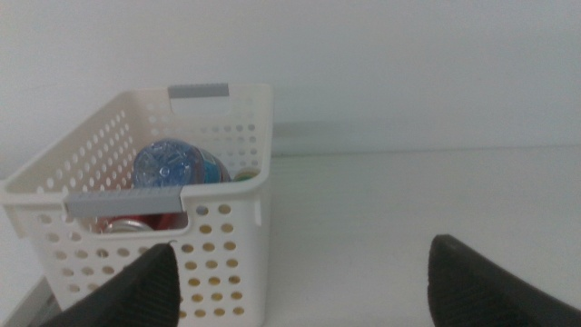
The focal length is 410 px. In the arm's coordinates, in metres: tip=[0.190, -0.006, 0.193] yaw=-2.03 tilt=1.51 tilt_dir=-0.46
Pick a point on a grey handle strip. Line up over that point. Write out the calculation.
Grey handle strip: at (123, 202)
Where the gripper would land: below the picture
Error right in the picture ~ -0.107 m
Error up in the picture ~ 0.124 m
Picture right, in the arm's axes = (cos(yaw), sin(yaw)) = (cos(-2.03), sin(-2.03)) = (-0.443, -0.896)
Picture up, in the arm's axes = (-sin(yaw), cos(yaw)) = (0.896, -0.443)
Move = error right * picture right + error up * picture up = -0.107 * (-0.443, -0.896) + 0.124 * (0.896, -0.443) = (0.159, 0.041) m
New position = tip + move = (0.190, -0.006) + (0.159, 0.041) = (0.349, 0.035) m
Length of the move = sqrt(0.159**2 + 0.041**2) = 0.164 m
Lined up to begin with (within 0.02 m)? 0.164 >= 0.02, so no
